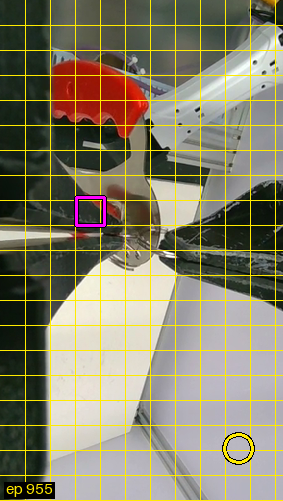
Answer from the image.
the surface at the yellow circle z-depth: 758 mm
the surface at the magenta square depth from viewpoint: 106 mm
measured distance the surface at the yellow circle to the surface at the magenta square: 809 mm
